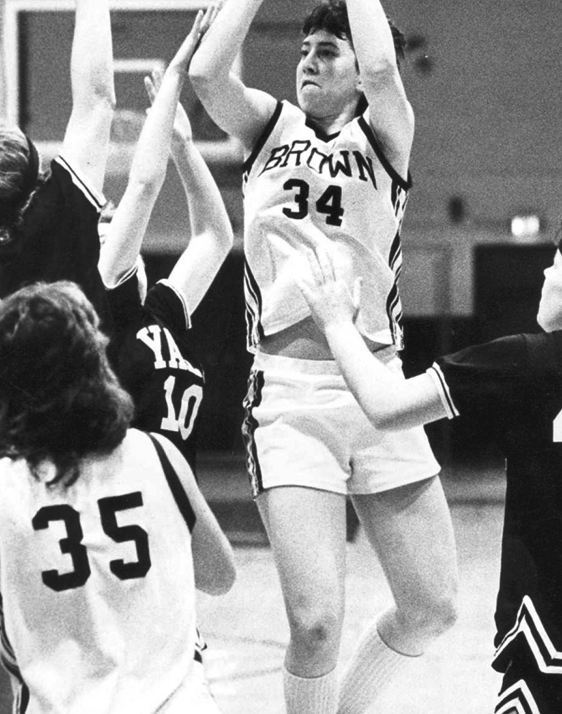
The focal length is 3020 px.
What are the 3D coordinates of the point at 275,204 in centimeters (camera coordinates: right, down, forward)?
(-1, -37, 738)

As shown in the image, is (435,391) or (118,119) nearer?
(435,391)

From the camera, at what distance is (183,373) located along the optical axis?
22.8 ft

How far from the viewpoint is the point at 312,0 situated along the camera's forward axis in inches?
981

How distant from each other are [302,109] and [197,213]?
39cm

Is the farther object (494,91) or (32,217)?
(494,91)

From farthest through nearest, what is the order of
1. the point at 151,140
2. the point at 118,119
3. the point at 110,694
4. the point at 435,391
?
the point at 118,119 → the point at 151,140 → the point at 435,391 → the point at 110,694

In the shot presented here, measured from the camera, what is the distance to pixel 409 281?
2639cm

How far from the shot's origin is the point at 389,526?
24.2 ft

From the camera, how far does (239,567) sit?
19253mm

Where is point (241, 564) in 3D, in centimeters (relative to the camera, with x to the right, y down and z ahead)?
(-25, 134, 1949)

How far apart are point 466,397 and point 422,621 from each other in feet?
6.54

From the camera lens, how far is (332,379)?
7.42 meters

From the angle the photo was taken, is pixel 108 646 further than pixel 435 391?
No

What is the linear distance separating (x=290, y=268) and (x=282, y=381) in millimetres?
334

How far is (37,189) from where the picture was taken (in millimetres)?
6373

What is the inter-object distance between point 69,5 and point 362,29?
32.6ft

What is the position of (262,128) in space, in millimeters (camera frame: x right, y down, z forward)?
(-46, -568, 7501)

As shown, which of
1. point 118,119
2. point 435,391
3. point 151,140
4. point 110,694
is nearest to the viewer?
point 110,694

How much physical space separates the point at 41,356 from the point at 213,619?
1202 centimetres

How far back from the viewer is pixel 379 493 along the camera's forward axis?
739cm

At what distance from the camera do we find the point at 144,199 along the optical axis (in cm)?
693

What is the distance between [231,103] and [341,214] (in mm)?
383
